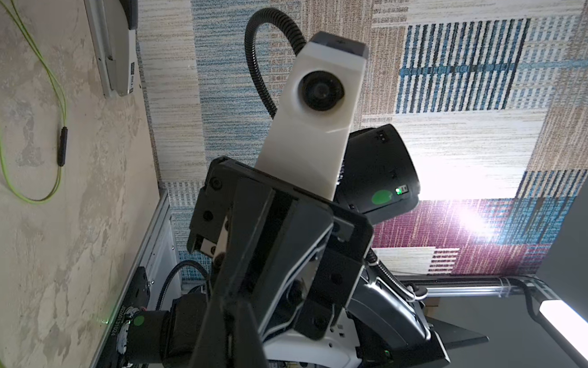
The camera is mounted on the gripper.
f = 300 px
[request] What is the depth value of the surface at (564,10)?
1) 604 mm
2) 914 mm
[reply] 1
[request] what depth is the surface at (54,199) at
1) 142 mm
2) 903 mm
3) 263 mm
4) 487 mm
[reply] 3
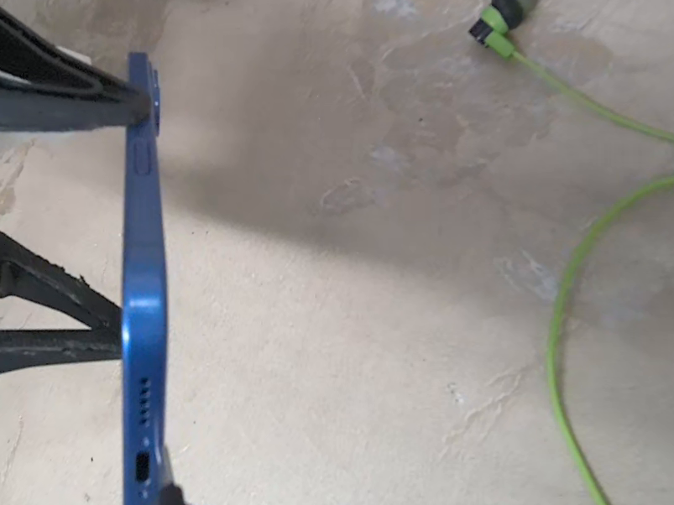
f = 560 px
[request] What is the depth value of the surface at (130,306)?
1) 57 mm
2) 92 mm
[reply] 2
[request] what depth is the surface at (323,501) at
1) 139 mm
2) 236 mm
[reply] 2
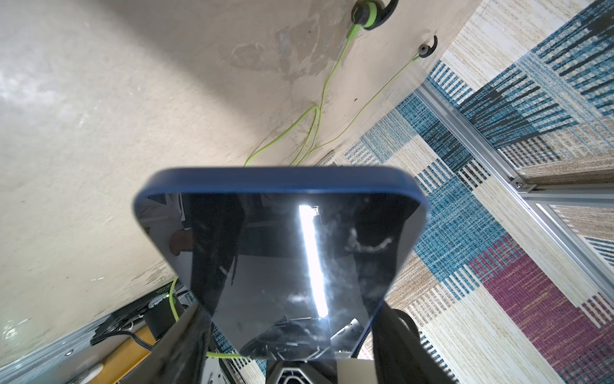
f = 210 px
[request] What is the depth value of the surface at (407,105)?
1) 4158 mm
2) 616 mm
3) 1165 mm
4) 2201 mm
[reply] 2
[request] what depth is the surface at (389,331) at
1) 143 mm
2) 77 mm
3) 267 mm
[reply] 2
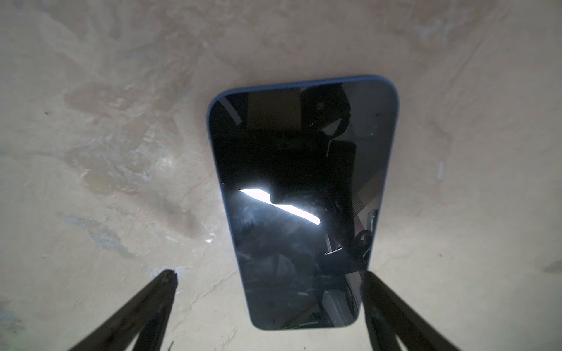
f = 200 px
[request] What is the depth value of the surface at (425,144)?
1) 89 mm
2) 25 mm
3) 47 mm
4) 167 mm
[reply] 1
[request] what depth is the surface at (274,327) at
1) 72 mm
2) 262 mm
3) 137 mm
4) 499 mm
[reply] 3
